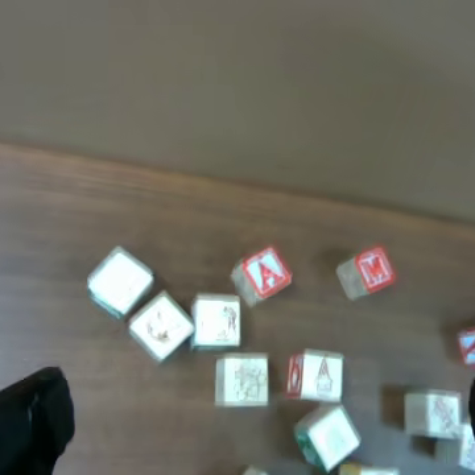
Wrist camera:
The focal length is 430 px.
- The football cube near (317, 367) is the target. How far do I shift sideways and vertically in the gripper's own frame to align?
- right by 2.8 centimeters / down by 14.0 centimeters
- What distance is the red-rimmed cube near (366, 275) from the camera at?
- roughly 33.7 centimeters
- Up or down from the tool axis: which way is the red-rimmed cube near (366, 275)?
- down
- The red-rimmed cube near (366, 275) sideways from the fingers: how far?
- right by 7.0 centimeters
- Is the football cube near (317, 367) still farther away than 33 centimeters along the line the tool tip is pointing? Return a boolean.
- false
